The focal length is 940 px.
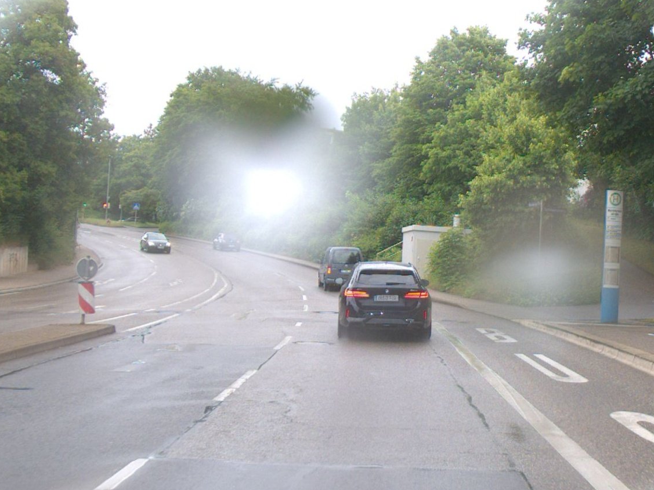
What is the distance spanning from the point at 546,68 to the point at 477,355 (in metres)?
10.9

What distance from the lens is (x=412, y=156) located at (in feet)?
218

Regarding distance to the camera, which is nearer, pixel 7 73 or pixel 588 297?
pixel 588 297

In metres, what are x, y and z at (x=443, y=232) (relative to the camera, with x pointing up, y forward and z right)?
(0.62, 48.23, 6.00)

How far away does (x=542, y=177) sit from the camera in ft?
117

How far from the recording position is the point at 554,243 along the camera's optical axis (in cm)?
3658

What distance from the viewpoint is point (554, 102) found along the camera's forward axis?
2443cm

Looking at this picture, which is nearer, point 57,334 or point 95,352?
point 57,334

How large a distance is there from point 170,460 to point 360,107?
230 feet

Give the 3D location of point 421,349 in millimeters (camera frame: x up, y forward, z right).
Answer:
(-1873, 17428, 1755)

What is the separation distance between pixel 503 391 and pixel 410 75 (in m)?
57.5

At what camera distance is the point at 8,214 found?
42.6 meters

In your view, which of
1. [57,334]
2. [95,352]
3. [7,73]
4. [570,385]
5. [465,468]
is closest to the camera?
[465,468]

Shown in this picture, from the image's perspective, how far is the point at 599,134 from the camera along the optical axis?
23.9 m

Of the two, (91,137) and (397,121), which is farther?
(397,121)

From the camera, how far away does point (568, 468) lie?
7.17 meters

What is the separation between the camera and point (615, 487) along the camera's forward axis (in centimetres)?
651

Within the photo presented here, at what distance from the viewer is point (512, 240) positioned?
36.4 metres

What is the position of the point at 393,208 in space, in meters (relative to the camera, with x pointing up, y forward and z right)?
(2.16, 58.17, 4.15)

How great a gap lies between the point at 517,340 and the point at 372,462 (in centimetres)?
1226

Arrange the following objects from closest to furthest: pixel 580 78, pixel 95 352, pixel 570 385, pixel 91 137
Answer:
pixel 570 385 < pixel 95 352 < pixel 580 78 < pixel 91 137

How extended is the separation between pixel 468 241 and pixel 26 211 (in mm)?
20085

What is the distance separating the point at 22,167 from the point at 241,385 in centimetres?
3464
